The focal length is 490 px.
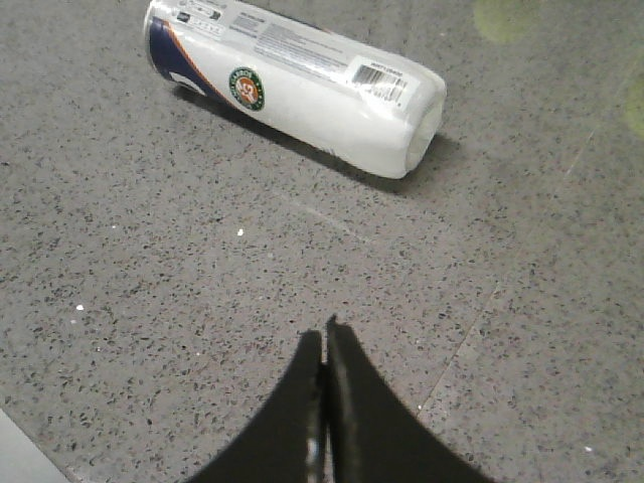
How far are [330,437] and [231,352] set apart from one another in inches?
6.95

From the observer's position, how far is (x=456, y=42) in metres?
0.450

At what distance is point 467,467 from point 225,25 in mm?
327

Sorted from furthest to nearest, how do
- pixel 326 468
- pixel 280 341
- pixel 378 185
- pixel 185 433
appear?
pixel 378 185, pixel 280 341, pixel 185 433, pixel 326 468

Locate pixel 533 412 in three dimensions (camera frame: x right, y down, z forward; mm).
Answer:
(106, 89, 245)

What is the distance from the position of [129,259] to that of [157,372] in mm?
77

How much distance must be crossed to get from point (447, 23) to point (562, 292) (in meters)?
0.294

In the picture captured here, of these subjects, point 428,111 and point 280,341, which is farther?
point 428,111

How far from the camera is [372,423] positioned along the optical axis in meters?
0.075

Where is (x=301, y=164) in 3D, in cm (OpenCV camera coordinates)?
(-1.2, -4.6, 35.0)

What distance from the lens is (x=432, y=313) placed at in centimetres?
27.8

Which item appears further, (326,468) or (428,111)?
(428,111)

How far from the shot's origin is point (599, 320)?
277mm

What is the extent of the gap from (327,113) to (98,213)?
160 mm

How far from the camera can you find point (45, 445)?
23.3cm

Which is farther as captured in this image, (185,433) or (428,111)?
(428,111)

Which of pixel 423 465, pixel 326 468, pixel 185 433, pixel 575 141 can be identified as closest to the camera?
pixel 423 465

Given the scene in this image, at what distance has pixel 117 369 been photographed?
0.839 feet

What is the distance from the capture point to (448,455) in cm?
6.6

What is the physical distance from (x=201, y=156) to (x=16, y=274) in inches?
5.37

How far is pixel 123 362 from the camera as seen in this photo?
0.258 meters

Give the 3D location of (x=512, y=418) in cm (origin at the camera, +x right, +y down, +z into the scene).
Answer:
(9.4, 9.2, 24.3)

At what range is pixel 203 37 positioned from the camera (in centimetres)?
33.8
